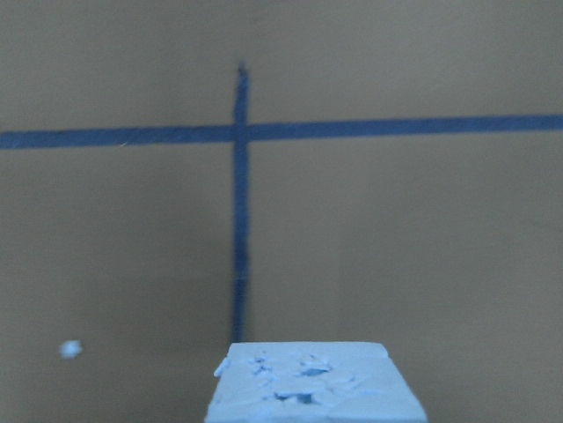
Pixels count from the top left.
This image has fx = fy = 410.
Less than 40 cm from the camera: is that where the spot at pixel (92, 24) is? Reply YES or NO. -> YES.
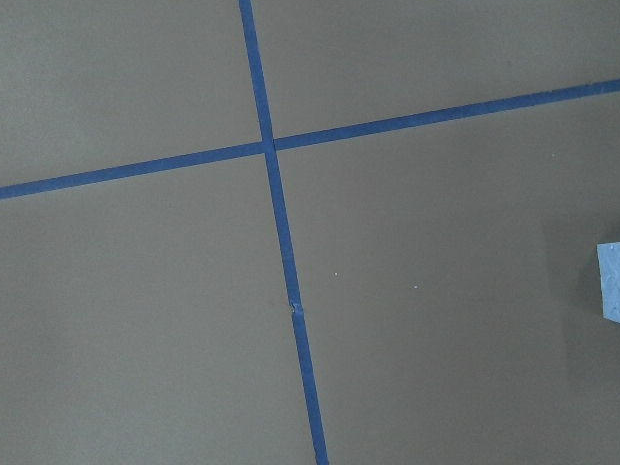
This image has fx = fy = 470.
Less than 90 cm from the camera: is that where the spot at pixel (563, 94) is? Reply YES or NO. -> YES.
